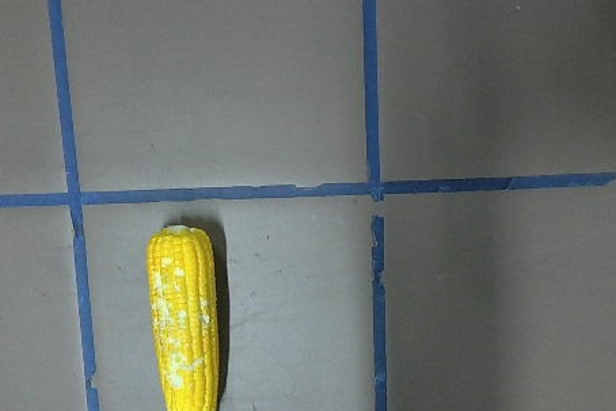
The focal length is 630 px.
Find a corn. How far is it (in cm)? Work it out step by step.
Position in the image: (179, 251)
Edges: (154, 341), (217, 337)
Size in the image = sqrt((217 - 154)**2 + (341 - 337)**2) = 63 px
True size ~ 4.6 cm
Distance from the camera = focal length * true size / size in the image = 630 * 4.6 / 63 = 46.0 cm
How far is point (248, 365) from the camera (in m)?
0.511
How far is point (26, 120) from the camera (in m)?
0.487
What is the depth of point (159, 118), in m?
0.483
